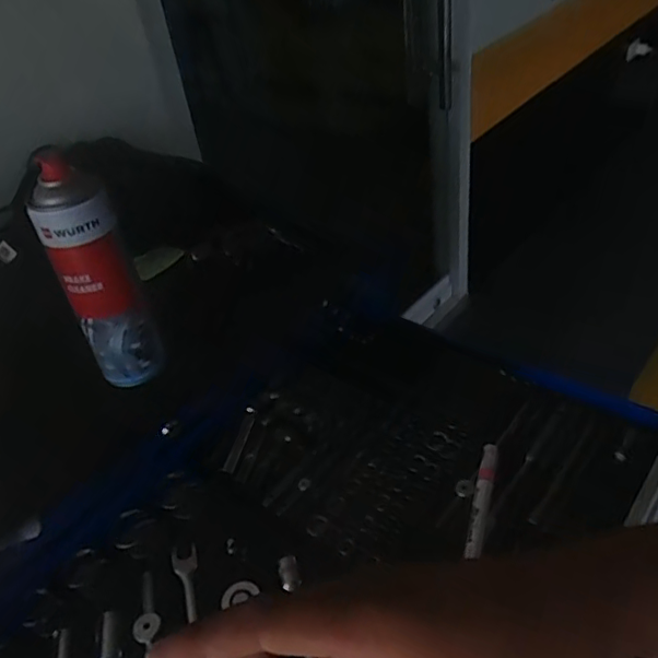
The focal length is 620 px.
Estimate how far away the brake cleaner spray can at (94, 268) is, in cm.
56.2
